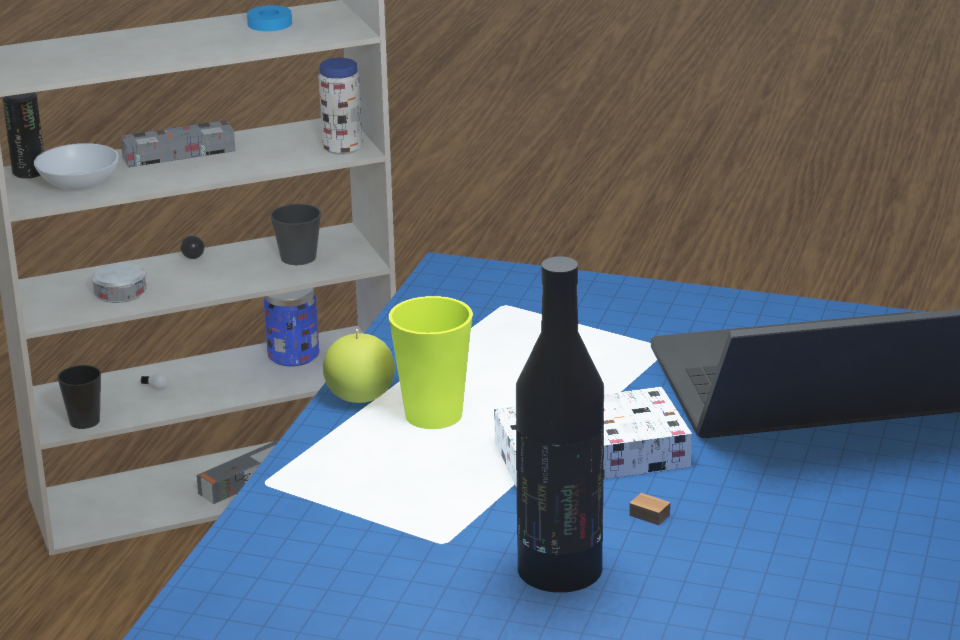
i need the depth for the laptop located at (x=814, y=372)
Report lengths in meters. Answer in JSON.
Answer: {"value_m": 1.96}
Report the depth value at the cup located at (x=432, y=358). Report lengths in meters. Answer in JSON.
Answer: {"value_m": 2.02}
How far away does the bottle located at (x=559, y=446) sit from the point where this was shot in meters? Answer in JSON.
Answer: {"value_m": 1.74}
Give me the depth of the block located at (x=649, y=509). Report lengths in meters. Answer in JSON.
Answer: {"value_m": 1.90}
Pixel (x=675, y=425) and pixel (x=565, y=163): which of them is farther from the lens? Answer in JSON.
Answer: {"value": "pixel (x=565, y=163)"}
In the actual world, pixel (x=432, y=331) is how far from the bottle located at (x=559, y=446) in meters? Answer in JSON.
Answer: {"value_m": 0.38}
